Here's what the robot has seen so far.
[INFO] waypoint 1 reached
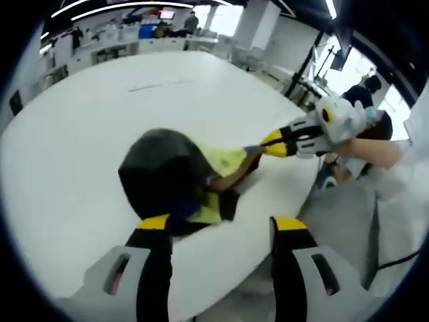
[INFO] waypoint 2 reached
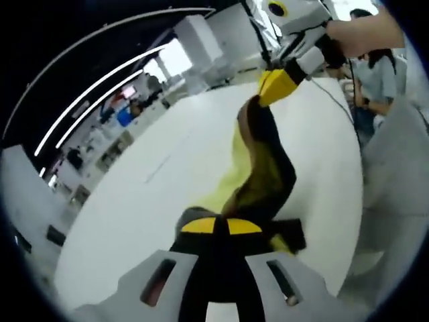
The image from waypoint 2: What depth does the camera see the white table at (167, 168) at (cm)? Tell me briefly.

Estimated at 44.7 cm.

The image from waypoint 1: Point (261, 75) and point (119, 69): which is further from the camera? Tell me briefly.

point (261, 75)

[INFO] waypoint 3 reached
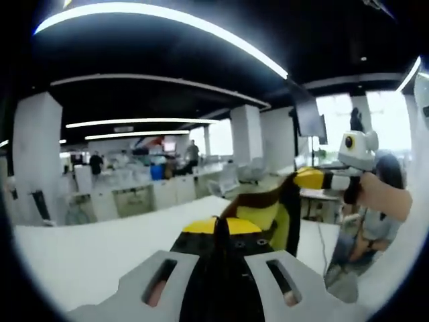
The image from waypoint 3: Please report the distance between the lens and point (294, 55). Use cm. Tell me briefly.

Maybe 205.7 cm.

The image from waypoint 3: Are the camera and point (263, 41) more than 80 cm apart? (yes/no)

yes

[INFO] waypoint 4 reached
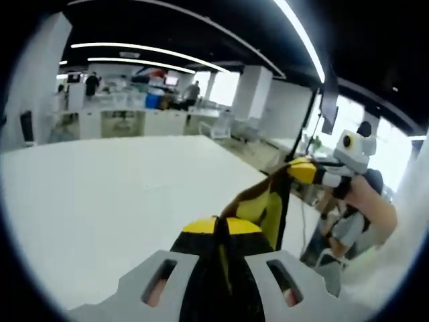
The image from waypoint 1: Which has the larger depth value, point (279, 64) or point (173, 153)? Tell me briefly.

Probably point (279, 64).

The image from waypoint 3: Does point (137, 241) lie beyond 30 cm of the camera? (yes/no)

yes

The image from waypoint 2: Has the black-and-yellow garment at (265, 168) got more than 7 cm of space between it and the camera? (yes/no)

yes

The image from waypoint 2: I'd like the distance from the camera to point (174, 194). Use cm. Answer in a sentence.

It's about 34.8 cm away.

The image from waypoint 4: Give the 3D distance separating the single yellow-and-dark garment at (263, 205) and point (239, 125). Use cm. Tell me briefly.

roughly 355.9 cm

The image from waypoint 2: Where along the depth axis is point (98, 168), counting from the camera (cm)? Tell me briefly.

Looks like 158.6 cm.

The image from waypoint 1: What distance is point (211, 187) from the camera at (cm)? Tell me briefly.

Roughly 17.7 cm from the viewpoint.

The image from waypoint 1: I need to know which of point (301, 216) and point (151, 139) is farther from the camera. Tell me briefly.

Point (301, 216), I'd say.

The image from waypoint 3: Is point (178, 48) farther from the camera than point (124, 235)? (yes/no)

yes

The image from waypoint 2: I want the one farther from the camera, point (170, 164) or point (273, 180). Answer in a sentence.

Point (170, 164) is further.

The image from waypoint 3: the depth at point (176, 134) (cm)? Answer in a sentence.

I'd estimate 671.2 cm.

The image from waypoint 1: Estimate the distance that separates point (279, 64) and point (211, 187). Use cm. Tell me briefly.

519.8 cm or so.

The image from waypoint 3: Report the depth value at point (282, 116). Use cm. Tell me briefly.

Close to 466.6 cm.

